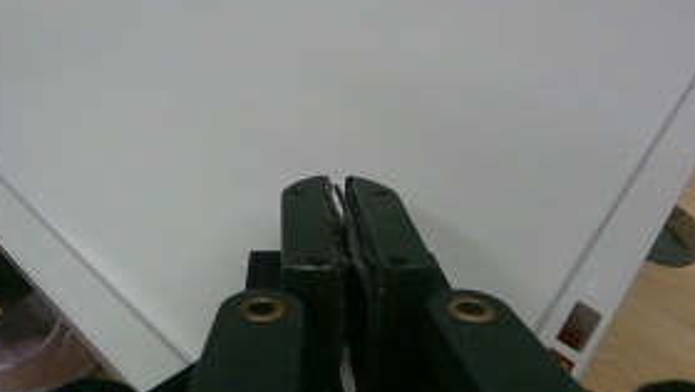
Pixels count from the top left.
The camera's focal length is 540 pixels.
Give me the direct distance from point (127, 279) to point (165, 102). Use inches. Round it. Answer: 2 inches.
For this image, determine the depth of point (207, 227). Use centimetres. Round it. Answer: 11 centimetres.
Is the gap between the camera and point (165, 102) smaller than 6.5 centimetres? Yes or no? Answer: No.
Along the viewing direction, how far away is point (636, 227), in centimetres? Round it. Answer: 12 centimetres.
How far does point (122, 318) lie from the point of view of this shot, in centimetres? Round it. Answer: 10 centimetres.
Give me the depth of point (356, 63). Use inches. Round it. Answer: 6 inches.
